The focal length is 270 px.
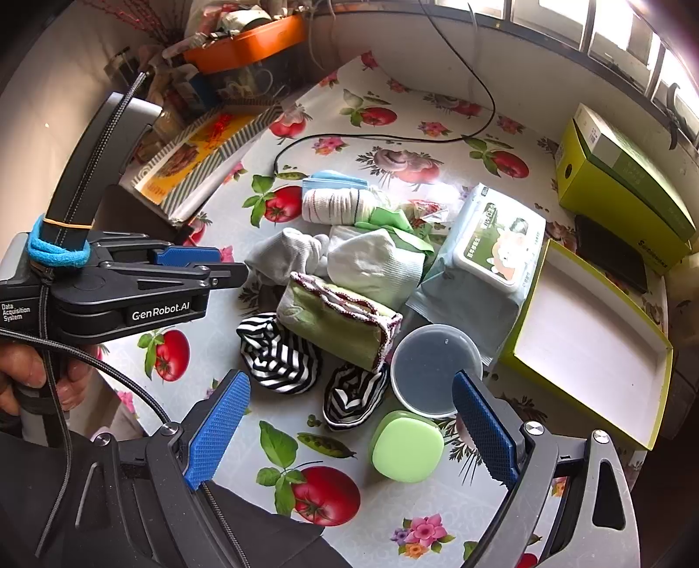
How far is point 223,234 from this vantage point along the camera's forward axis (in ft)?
1.127

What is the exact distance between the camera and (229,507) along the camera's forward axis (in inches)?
7.53

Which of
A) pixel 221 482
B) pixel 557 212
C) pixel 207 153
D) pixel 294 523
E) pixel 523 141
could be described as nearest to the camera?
pixel 294 523

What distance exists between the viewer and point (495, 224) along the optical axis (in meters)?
0.219

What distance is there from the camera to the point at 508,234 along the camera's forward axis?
0.212 metres

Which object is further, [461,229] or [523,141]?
[523,141]

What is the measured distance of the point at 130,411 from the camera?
9.89 inches

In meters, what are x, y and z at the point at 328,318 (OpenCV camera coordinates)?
(-0.017, 0.018, 0.231)

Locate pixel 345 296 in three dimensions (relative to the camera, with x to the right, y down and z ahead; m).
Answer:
(-0.003, -0.001, 0.229)

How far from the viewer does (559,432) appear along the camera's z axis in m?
0.190

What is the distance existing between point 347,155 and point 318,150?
5.5 cm

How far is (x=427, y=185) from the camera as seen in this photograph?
32.8cm

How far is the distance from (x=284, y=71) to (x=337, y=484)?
764mm

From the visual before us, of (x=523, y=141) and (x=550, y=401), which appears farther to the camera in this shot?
(x=523, y=141)

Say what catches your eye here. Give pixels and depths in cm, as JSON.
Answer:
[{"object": "folded green towel", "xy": [336, 321], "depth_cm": 22.5}, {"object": "green soap case", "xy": [406, 446], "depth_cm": 16.5}, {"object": "round plastic lid", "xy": [430, 369], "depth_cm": 18.7}]

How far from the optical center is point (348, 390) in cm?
23.1

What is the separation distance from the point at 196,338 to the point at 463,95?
2.048 feet

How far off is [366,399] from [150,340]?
11.81 inches
